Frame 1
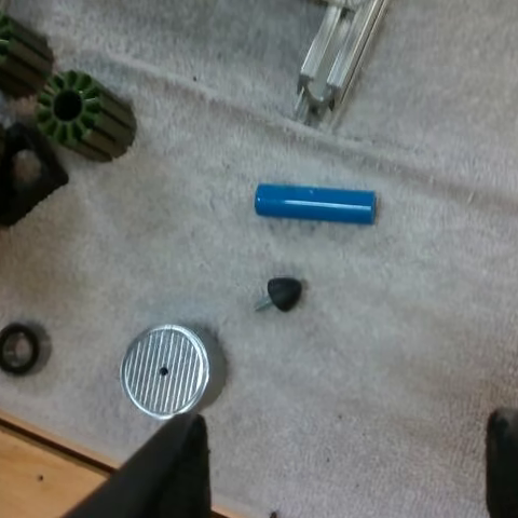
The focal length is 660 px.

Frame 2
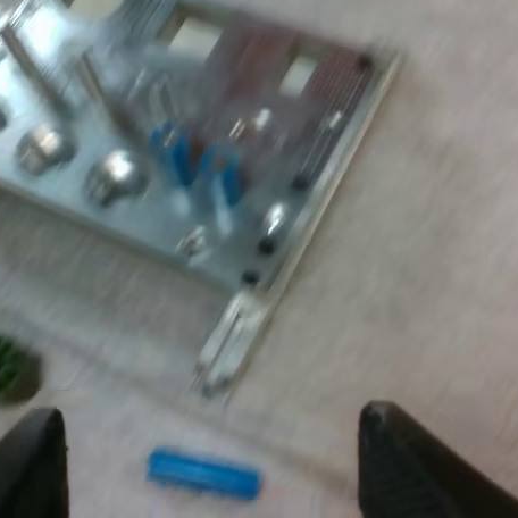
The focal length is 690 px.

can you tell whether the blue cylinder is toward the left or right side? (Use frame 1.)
right
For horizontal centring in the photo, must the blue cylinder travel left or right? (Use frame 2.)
right
